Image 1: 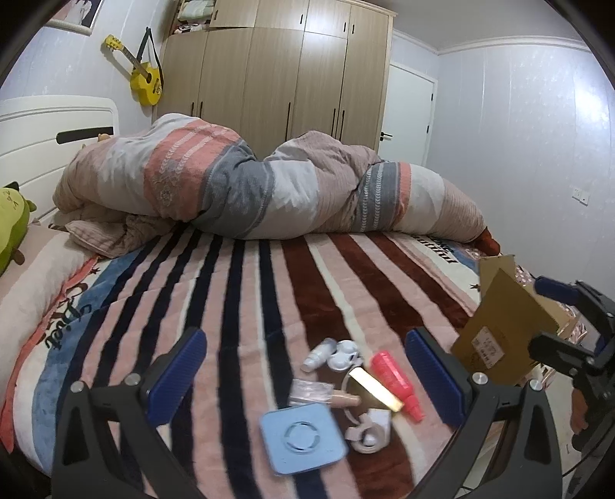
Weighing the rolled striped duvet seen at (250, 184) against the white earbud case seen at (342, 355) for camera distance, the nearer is the white earbud case.
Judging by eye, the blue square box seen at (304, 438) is 19.9 centimetres from the camera.
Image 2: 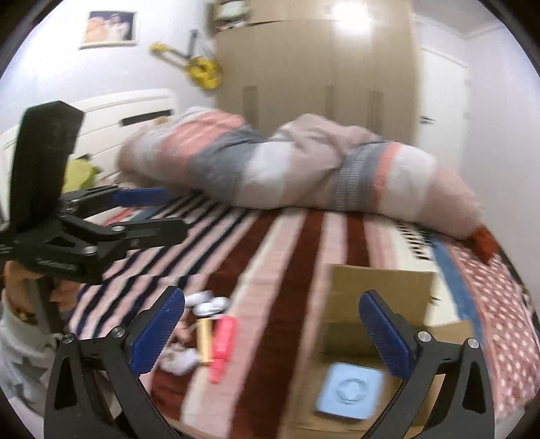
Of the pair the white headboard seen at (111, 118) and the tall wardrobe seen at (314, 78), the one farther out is the tall wardrobe.
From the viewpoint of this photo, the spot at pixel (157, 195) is 19.3 centimetres away.
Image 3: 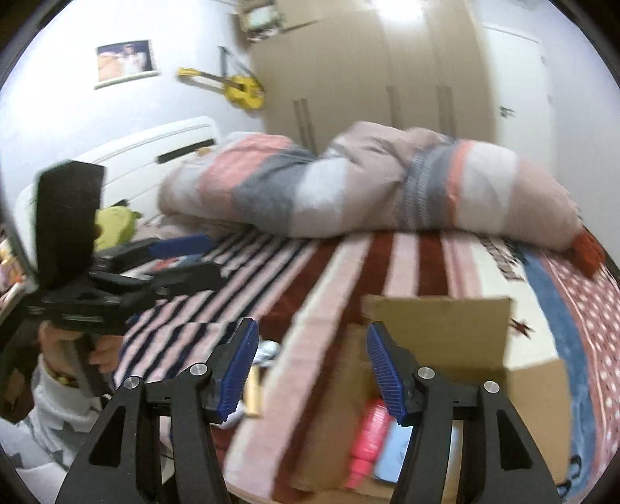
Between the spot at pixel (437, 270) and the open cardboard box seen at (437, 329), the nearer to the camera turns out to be the open cardboard box seen at (437, 329).
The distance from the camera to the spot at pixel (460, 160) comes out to 48.2 centimetres.
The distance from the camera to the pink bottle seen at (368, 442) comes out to 20.8 centimetres.
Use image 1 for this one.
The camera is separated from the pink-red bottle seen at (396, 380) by 27.4 centimetres.
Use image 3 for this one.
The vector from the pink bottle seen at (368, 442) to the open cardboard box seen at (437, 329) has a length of 15.0 centimetres.
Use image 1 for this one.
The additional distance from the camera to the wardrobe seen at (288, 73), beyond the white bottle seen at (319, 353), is 125.8 centimetres.
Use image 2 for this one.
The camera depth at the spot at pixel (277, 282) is 42.8 centimetres.
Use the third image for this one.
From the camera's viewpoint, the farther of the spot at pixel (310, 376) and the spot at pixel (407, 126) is the spot at pixel (407, 126).
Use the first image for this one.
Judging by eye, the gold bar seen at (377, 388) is 27.2 centimetres from the camera.
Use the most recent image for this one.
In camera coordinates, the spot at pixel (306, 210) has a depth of 63.2 centimetres.
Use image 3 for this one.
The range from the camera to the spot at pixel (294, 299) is 50.4 centimetres.
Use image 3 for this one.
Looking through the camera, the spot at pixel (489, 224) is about 48.7 centimetres away.
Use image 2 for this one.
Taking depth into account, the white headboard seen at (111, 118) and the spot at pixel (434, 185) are 160.0 centimetres apart.
